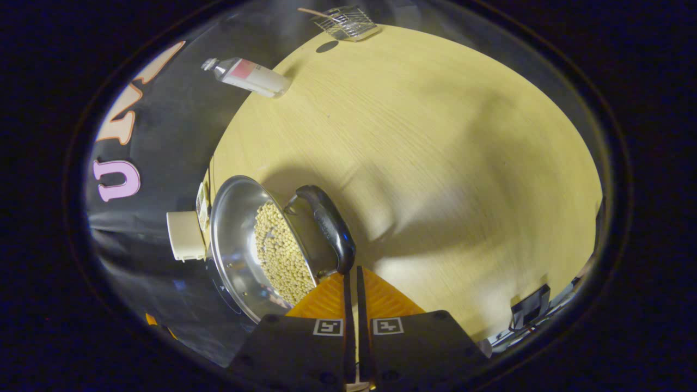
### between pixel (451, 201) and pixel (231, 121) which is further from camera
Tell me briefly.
Given pixel (451, 201) and pixel (231, 121), the farther one from the lens is pixel (231, 121).

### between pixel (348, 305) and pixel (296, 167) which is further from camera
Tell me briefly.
Given pixel (348, 305) and pixel (296, 167), the farther one from the lens is pixel (296, 167).

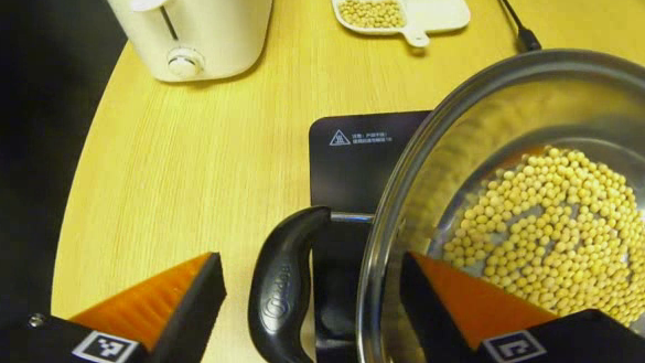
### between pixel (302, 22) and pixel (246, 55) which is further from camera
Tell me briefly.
Given pixel (302, 22) and pixel (246, 55), the farther one from the lens is pixel (302, 22).

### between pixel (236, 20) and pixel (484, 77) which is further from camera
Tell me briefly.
Given pixel (236, 20) and pixel (484, 77), the farther one from the lens is pixel (236, 20).

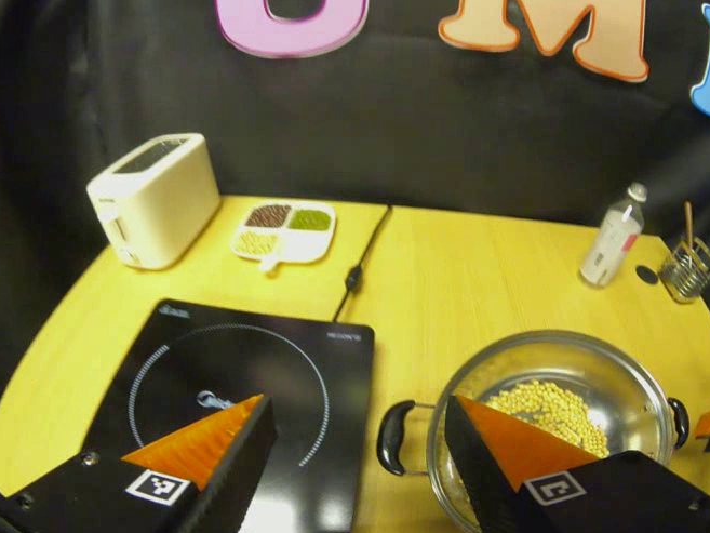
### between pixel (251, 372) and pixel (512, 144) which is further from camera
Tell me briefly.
Given pixel (251, 372) and pixel (512, 144), the farther one from the lens is pixel (512, 144).

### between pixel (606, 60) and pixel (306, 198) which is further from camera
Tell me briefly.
Given pixel (606, 60) and pixel (306, 198), the farther one from the lens is pixel (306, 198).

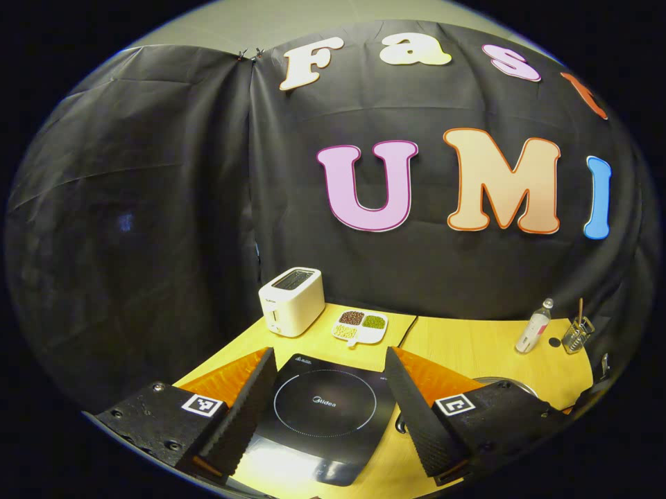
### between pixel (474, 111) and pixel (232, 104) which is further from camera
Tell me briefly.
Given pixel (474, 111) and pixel (232, 104), the farther one from the lens is pixel (232, 104).

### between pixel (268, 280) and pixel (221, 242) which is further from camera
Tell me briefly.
Given pixel (268, 280) and pixel (221, 242), the farther one from the lens is pixel (268, 280).

